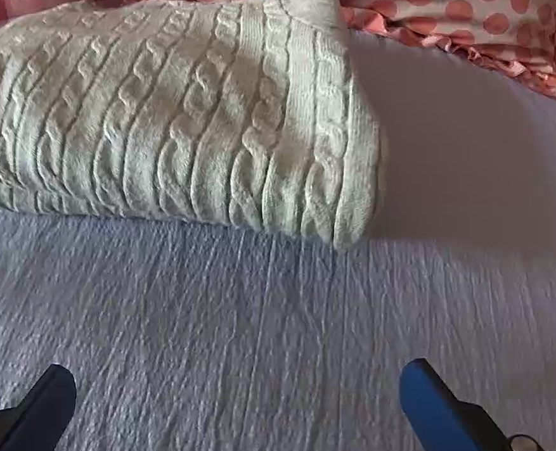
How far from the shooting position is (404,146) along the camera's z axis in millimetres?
217

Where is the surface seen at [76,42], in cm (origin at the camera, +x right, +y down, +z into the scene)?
(-9.7, -9.4, 16.1)

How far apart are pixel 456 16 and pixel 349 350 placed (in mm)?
351

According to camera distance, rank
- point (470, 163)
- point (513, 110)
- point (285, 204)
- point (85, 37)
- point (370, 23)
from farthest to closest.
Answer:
1. point (370, 23)
2. point (513, 110)
3. point (470, 163)
4. point (85, 37)
5. point (285, 204)

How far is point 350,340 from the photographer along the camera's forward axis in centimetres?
13.7

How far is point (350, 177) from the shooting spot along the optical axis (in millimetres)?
129

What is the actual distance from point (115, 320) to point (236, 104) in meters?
0.095

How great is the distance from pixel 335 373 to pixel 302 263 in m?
0.047

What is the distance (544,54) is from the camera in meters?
0.350

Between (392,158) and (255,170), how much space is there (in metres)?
0.107

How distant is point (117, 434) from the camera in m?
0.106

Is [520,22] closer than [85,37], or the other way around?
[85,37]

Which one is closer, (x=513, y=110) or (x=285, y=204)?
(x=285, y=204)

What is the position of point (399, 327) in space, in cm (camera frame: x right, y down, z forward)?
(4.7, 3.8, 14.2)

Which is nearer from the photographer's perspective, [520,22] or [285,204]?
[285,204]

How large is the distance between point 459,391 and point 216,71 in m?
0.160

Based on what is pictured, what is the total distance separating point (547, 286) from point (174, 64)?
0.203 m

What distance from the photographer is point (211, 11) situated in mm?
205

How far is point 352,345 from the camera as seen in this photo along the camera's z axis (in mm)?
136

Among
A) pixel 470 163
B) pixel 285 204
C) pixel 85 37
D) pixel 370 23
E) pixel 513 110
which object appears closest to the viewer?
pixel 285 204

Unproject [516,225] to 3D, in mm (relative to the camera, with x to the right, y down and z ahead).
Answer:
(131, -2, 185)

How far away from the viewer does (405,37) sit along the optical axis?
13.68 inches

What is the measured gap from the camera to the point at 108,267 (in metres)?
0.148
